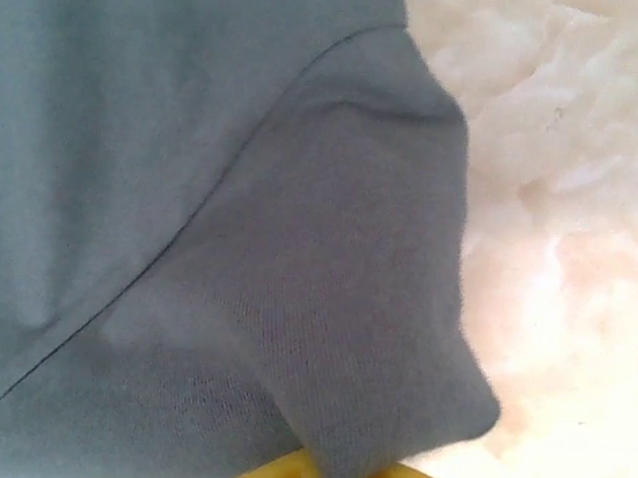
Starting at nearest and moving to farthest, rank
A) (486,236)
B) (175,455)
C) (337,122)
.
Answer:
(175,455) → (337,122) → (486,236)

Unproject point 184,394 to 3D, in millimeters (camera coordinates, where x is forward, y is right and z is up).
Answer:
(149, -38, -44)

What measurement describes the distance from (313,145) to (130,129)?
0.197 feet

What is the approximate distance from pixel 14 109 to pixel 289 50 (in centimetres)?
8.9

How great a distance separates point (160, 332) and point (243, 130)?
0.070 metres

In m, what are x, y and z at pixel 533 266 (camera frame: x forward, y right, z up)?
(0.193, 0.078, -0.010)

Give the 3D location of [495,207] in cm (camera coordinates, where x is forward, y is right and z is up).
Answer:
(19.2, 6.3, 1.1)

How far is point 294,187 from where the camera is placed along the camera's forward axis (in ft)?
0.528

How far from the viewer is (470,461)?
0.190 m

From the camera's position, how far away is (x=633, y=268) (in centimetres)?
19.7

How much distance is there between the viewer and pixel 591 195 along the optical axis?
0.641 ft

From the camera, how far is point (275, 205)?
0.160 meters

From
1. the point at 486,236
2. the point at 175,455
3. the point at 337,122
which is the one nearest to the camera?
the point at 175,455

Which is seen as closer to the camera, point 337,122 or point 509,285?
point 337,122

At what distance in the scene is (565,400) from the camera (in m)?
0.193

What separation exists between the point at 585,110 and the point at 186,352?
0.537 feet

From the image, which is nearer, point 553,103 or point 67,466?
point 67,466

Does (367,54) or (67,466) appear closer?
(67,466)

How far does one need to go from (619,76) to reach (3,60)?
211 millimetres

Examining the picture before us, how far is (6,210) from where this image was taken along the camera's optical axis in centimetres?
17.0

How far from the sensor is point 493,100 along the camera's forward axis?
0.631 feet

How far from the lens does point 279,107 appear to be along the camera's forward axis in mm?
179

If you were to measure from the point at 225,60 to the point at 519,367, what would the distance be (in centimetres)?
14.9
